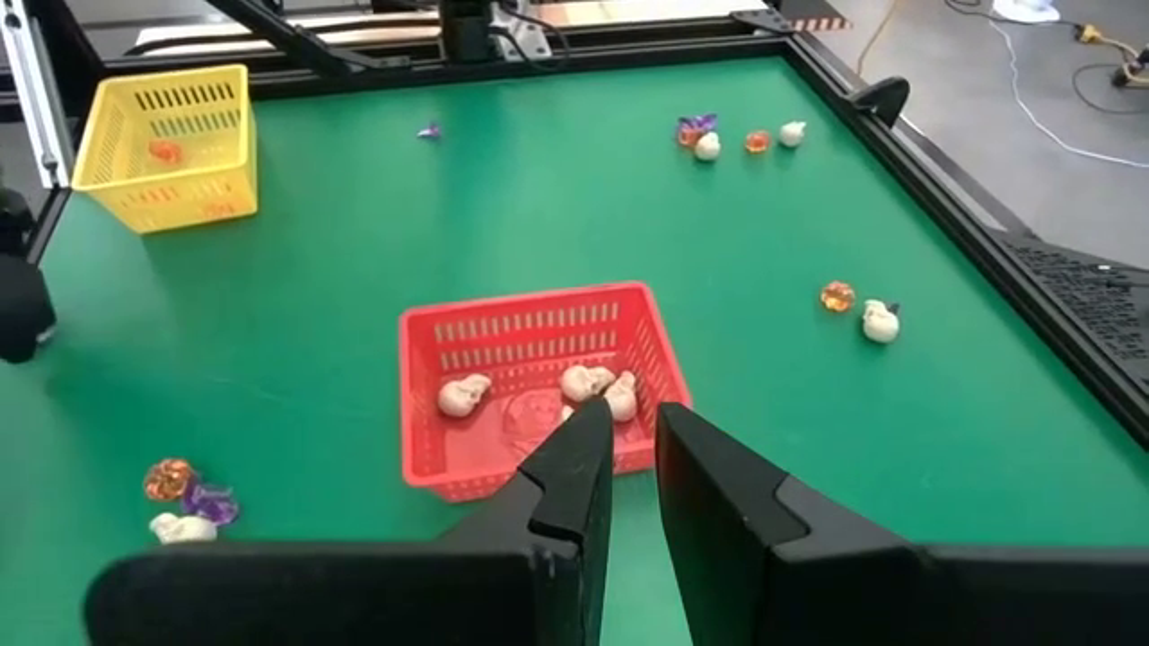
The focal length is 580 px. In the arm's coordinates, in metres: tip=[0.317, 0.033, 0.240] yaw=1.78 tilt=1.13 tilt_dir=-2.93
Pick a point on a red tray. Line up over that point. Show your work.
Red tray: pixel (512, 338)
Going straight down, the gripper lands: below the picture
Gap right in the picture ≈ -0.057 m
Gap up in the picture ≈ 0.190 m
Picture right, in the arm's axes = (cos(yaw), sin(yaw)) = (cos(1.78), sin(1.78)) = (-0.208, 0.978)
Picture up, in the arm's axes = (-sin(yaw), cos(yaw)) = (-0.978, -0.208)
Move = gap right × picture right + gap up × picture up = -0.057 × (-0.208, 0.978) + 0.190 × (-0.978, -0.208) = (-0.174, -0.095) m
Goal = tip + move = (0.317, 0.033) + (-0.174, -0.095) = (0.143, -0.062) m
Distance to move = √((-0.174)² + (-0.095)²) = 0.198 m
Lined up to begin with (within 0.02 m)? 0.198 ≥ 0.02, so no
